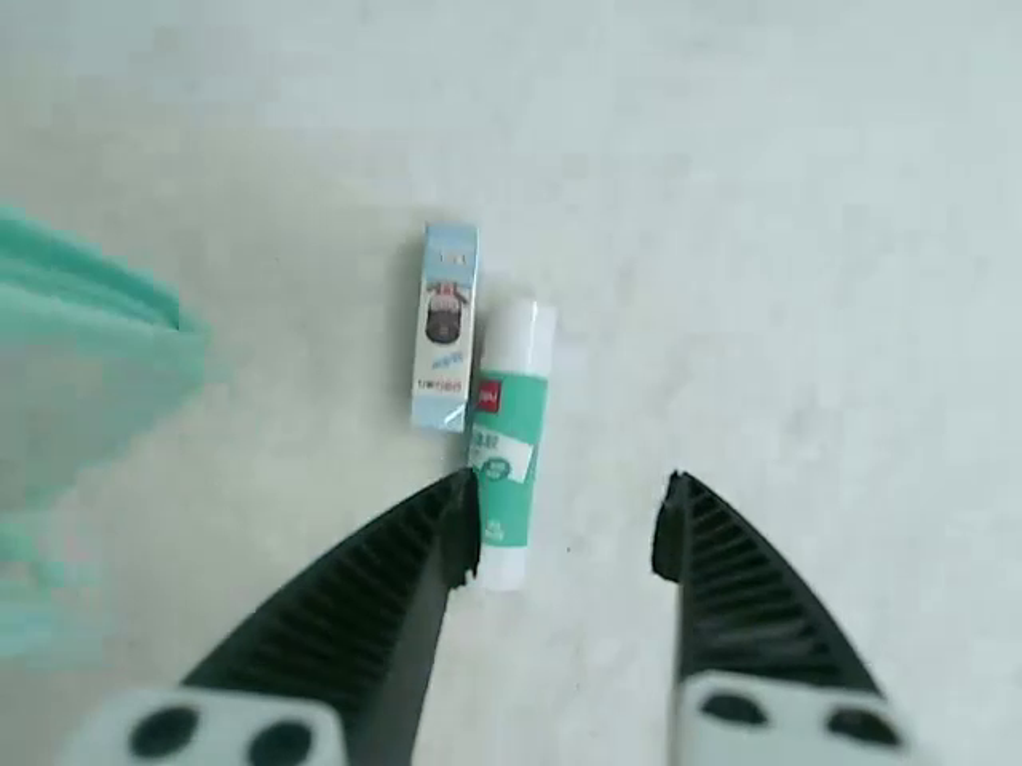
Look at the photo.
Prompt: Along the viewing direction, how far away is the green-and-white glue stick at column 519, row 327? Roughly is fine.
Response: 22 centimetres

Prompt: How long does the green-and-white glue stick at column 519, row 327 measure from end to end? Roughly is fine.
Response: 9 centimetres

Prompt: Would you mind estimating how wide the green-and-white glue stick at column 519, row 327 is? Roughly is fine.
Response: 2 centimetres

